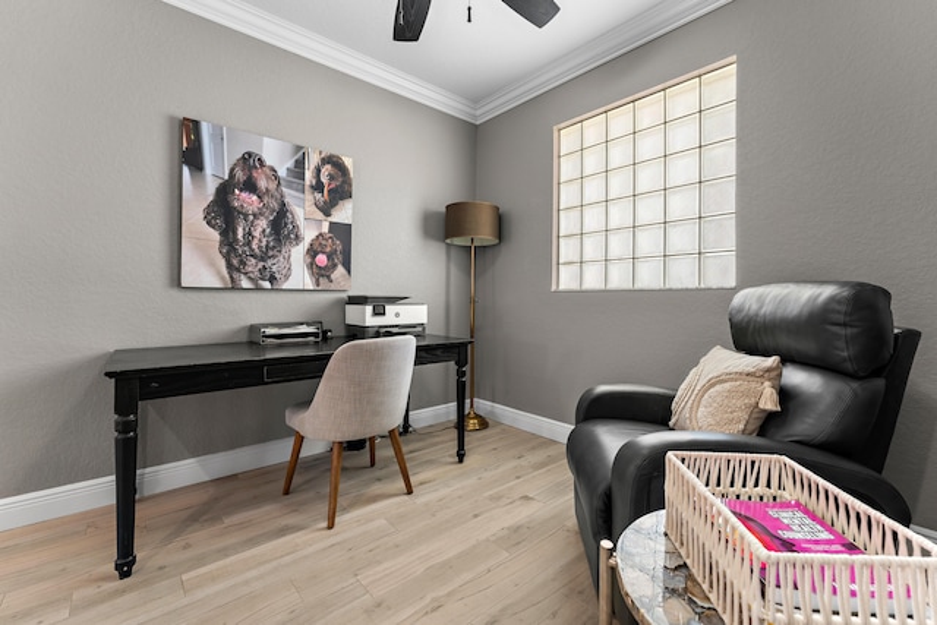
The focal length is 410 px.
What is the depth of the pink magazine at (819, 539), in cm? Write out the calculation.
Endpoints: (745, 500), (890, 616)
Actual size ≈ 33.3 cm
Size in pixels = sqrt((890 - 745)^2 + (616 - 500)^2) = 186 px
Distance from the camera = focal length * actual size / size in pixels = 410 * 33.3 / 186 = 73.4 cm
